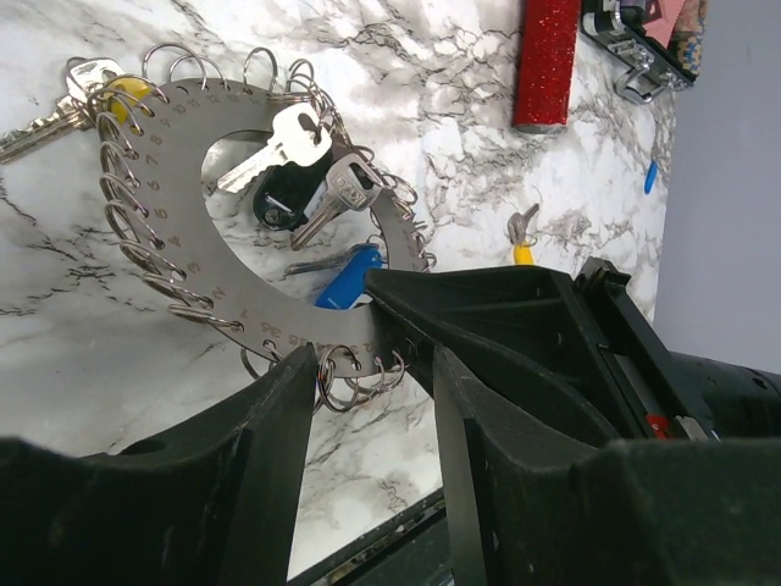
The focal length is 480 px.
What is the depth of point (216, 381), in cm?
22.2
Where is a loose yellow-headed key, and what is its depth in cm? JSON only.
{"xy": [524, 249], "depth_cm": 41.5}
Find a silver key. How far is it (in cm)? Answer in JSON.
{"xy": [278, 137], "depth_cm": 20.3}
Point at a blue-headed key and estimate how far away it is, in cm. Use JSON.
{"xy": [352, 276], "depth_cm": 25.2}
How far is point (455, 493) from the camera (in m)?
0.08
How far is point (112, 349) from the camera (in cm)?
18.8
